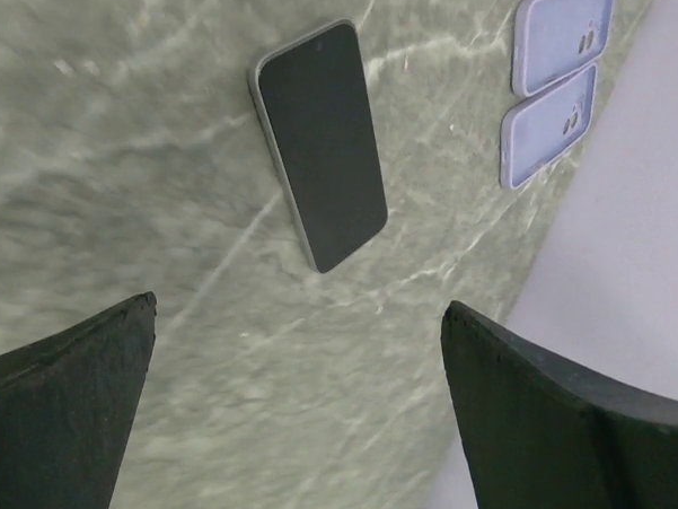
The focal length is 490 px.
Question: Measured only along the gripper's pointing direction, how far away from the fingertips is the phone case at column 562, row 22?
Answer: Around 33.4 cm

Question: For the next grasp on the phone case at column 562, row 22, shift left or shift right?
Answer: Right

